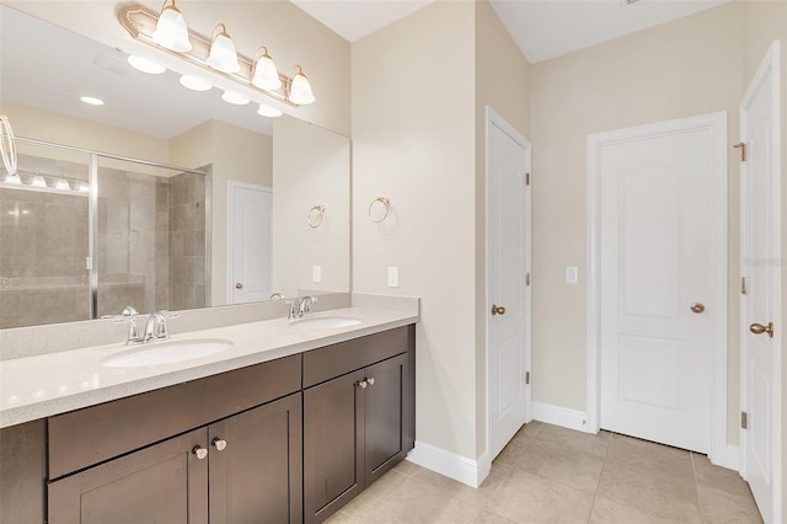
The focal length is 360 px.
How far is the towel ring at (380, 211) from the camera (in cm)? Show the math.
Edges: (379, 196), (379, 223)
True size ≈ 17.3 cm
Size in pixels = 223 − 196 = 27 px
Depth = focal length × true size / size in pixels = 360 × 17.3 / 27 = 230.7 cm
